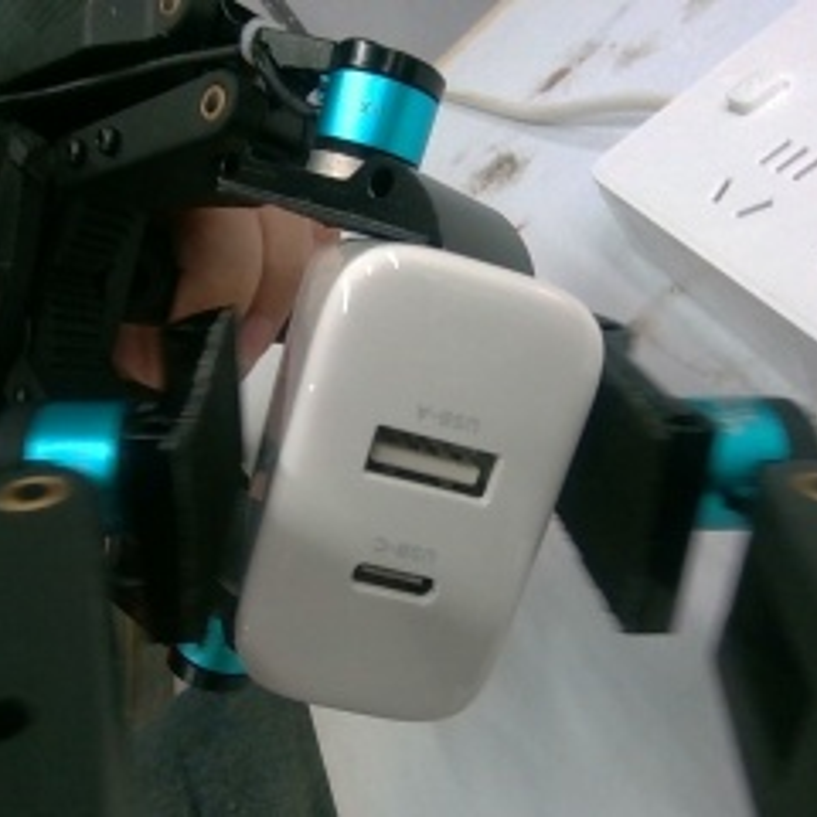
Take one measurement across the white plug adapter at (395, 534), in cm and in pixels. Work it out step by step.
Real size ≈ 5.9 cm
Endpoints: (349, 709), (470, 259)
Apparent size = √((470 - 349)² + (709 - 259)²) = 466 px
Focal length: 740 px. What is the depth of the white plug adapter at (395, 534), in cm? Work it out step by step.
Depth = focal length × real size / apparent size = 740 × 5.9 / 466 = 9.4 cm
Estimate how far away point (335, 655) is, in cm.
9.4
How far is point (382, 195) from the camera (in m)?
0.110
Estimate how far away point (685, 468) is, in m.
0.085
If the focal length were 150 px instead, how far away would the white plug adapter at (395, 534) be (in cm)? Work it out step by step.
Depth = focal length × real size / apparent size = 150 × 5.9 / 466 = 1.9 cm
